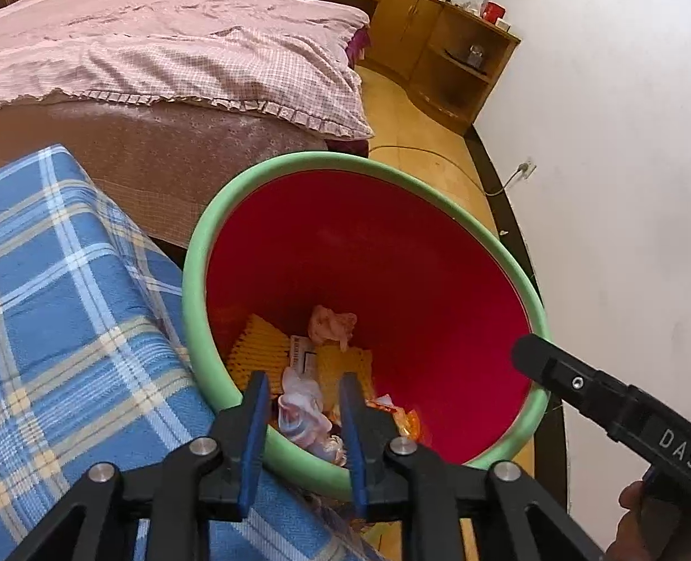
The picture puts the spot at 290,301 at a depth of 14.1 inches.
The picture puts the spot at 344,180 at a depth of 10.5 inches.
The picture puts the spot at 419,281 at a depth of 12.9 inches.
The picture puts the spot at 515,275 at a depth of 9.8 inches.
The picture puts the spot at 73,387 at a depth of 4.9 inches.
